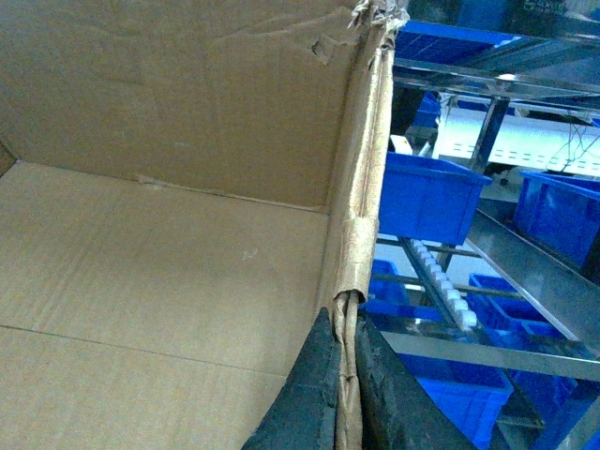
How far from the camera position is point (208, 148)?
0.293 m

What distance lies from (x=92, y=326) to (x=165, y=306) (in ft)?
0.164

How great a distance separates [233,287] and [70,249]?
13.6 centimetres

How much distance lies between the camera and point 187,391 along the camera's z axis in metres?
0.242

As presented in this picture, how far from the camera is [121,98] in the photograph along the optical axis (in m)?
0.264

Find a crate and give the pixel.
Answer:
[427, 192]

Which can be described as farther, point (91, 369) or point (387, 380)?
point (91, 369)

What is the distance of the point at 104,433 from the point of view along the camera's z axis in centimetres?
22.5

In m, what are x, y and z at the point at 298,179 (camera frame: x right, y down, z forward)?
(-0.006, -0.043, 0.305)

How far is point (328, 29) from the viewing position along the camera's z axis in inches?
8.00

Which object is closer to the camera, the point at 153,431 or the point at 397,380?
the point at 397,380

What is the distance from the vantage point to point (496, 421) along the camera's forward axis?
85.0cm

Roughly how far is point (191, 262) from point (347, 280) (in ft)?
0.752

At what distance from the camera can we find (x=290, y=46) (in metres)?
0.215

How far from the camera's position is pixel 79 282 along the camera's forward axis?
28.3 centimetres

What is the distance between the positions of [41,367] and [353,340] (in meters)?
0.255

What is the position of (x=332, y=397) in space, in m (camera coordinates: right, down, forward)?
(0.005, 0.030, 0.068)

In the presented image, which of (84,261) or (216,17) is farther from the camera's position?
(84,261)
